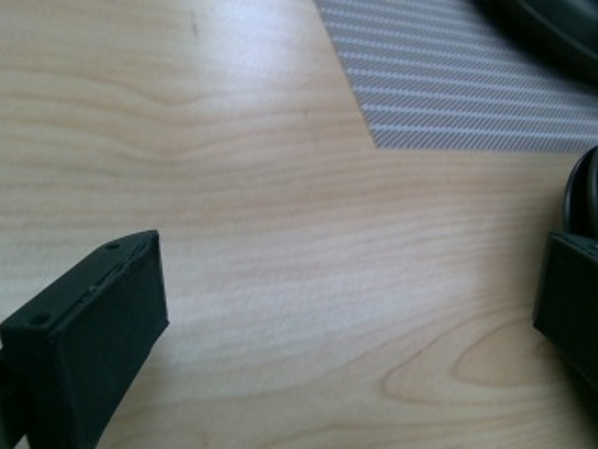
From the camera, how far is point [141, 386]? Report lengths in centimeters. About 10.6 cm
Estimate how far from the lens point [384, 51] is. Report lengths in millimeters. About 225 mm
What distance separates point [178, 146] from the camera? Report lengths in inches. About 5.9 in
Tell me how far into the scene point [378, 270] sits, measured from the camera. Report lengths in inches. About 5.8 in
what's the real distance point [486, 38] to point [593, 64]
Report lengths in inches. About 2.7 in
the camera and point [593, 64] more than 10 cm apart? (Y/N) Y
